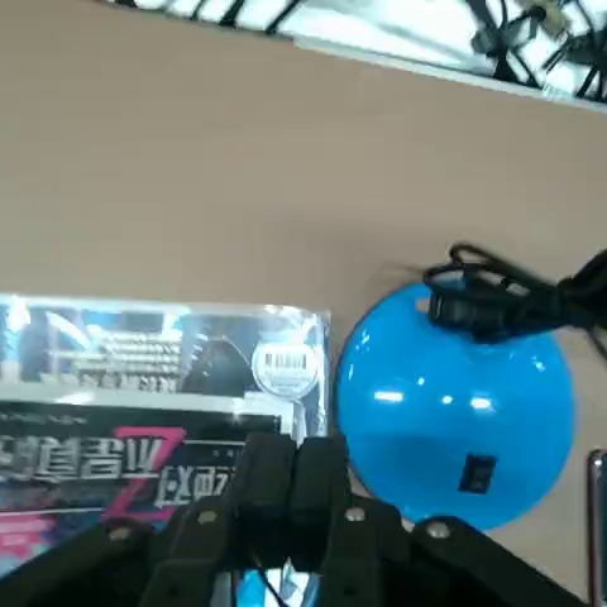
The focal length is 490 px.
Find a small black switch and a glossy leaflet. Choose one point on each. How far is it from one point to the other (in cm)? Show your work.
Small black switch: pixel (476, 476), depth ≈ 23.7 cm
Glossy leaflet: pixel (110, 417), depth ≈ 21.4 cm
Gap across the image ≈ 17.1 cm
Depth gap = 23.7 − 21.4 = 2.3 cm
Total distance = √(gap across the image² + depth gap²) = √(17.1² + 2.3²) = 17.3 cm
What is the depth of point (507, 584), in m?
0.083
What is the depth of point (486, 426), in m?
0.268
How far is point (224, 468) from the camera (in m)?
0.235
